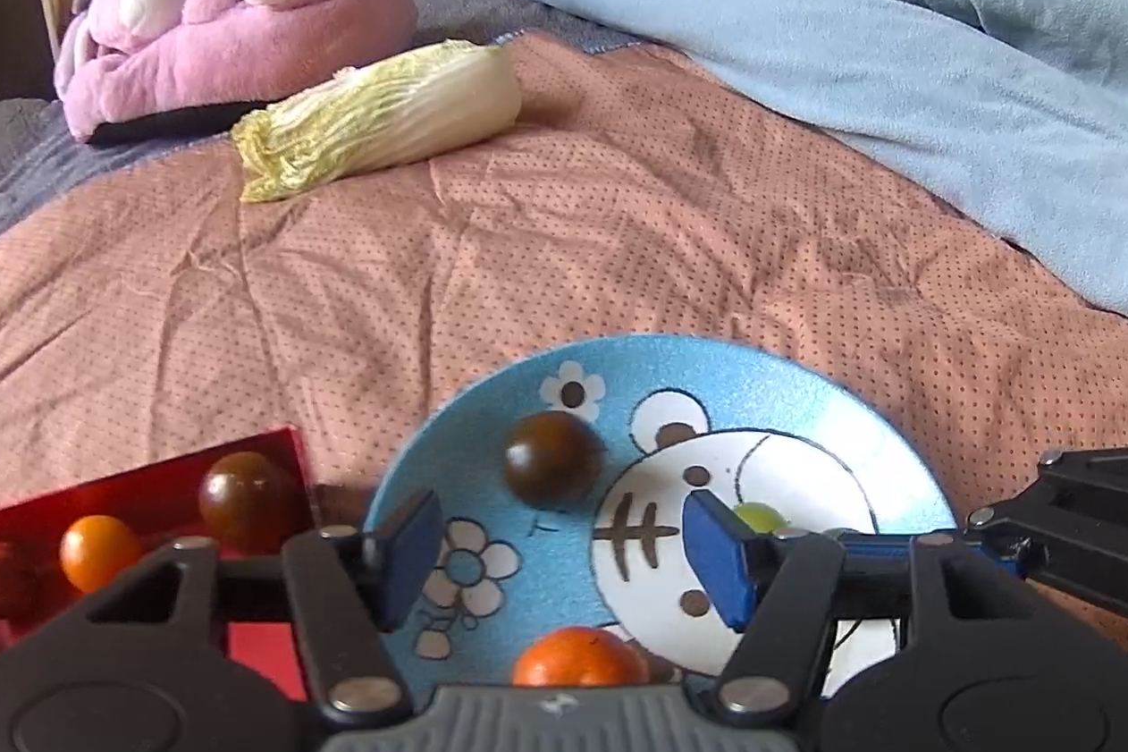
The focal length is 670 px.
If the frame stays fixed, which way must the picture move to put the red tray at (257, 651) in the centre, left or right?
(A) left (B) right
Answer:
B
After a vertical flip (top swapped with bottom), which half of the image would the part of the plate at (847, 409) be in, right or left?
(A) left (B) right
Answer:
B
